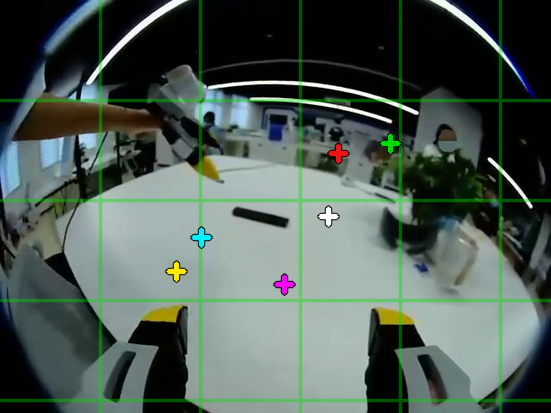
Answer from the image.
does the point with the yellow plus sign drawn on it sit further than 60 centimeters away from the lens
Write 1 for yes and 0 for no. 0
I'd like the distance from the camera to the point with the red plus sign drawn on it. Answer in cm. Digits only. 243.6
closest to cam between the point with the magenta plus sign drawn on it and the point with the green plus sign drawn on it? point with the magenta plus sign drawn on it
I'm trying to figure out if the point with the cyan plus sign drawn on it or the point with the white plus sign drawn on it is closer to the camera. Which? point with the cyan plus sign drawn on it
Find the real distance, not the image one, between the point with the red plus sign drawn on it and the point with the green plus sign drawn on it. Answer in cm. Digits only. 182.3
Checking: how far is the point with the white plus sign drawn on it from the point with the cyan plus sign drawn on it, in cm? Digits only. 36.7
